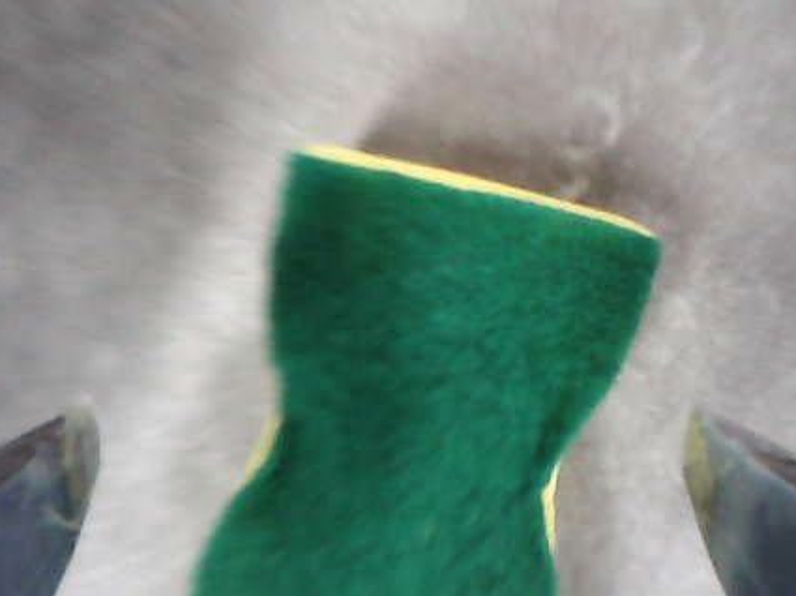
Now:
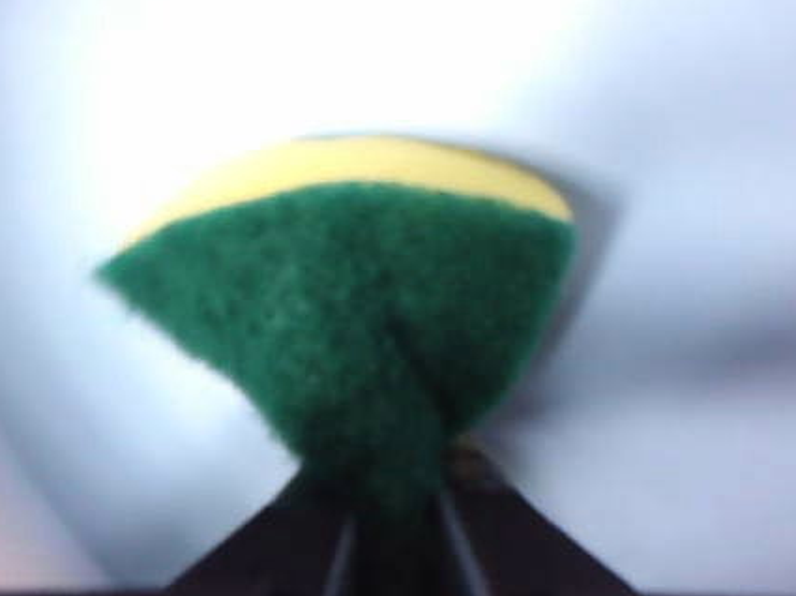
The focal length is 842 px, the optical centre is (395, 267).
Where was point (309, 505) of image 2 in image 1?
on the gripper
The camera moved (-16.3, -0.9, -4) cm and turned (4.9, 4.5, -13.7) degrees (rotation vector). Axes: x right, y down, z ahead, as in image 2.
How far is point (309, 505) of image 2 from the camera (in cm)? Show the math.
In image 1: it moves with the camera, so can't triangulate
Estimated depth: about 9.7 cm
